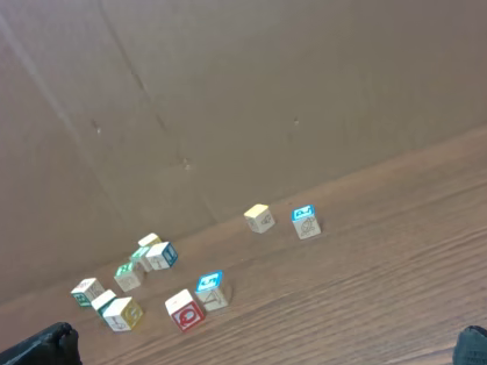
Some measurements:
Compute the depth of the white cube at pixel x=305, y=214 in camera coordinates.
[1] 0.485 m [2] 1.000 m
[1] 0.485 m
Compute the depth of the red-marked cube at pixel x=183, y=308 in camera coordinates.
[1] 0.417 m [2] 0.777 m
[1] 0.417 m
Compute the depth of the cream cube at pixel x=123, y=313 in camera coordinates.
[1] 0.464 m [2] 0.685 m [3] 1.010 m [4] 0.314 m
[1] 0.464 m
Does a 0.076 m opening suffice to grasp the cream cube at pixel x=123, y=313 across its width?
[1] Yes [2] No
[1] Yes
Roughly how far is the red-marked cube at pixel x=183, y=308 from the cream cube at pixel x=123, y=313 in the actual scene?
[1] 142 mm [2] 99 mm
[2] 99 mm
